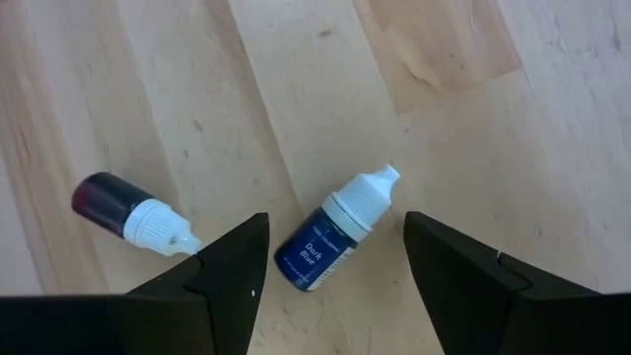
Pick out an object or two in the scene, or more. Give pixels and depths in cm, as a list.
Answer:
- small dark blue dropper bottle (330,235): 9.9 cm
- dark red dropper bottle (129,209): 11.5 cm

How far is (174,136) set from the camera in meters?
0.128

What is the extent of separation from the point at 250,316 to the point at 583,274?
0.339ft

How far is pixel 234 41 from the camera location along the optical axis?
124mm

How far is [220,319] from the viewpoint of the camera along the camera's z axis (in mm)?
63

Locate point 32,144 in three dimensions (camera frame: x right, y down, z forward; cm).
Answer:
(-12.6, -1.4, 14.2)

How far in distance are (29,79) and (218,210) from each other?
0.108m

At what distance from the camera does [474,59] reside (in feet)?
0.350

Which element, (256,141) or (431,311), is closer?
(431,311)

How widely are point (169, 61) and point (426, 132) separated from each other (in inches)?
4.08

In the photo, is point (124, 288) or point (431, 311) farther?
point (124, 288)

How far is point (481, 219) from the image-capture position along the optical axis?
10.6cm

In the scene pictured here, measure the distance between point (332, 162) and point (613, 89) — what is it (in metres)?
0.091

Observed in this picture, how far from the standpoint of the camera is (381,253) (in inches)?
4.44

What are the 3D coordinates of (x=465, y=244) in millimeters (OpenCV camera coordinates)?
(38, 17, 80)

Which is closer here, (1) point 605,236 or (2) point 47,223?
(1) point 605,236

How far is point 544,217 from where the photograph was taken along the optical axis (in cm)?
10.3

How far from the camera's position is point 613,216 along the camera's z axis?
0.325ft
